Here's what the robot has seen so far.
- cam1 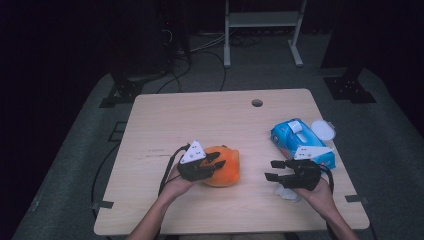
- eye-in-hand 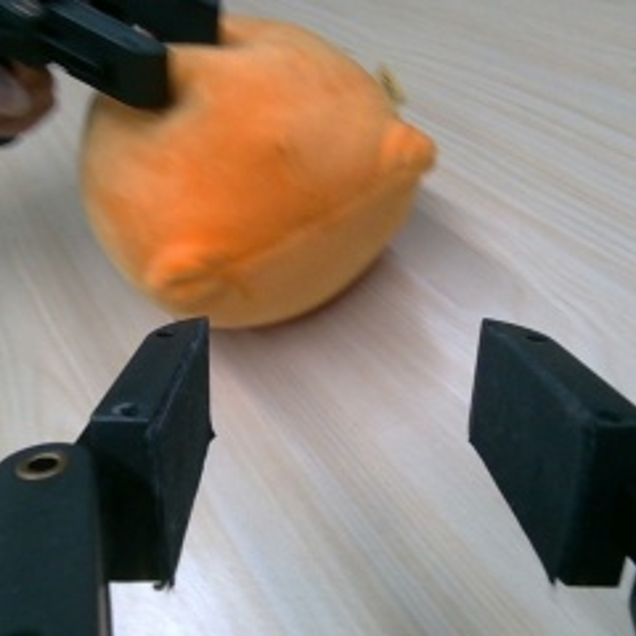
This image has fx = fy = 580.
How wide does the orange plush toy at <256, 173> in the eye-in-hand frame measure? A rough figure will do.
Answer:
11 cm.
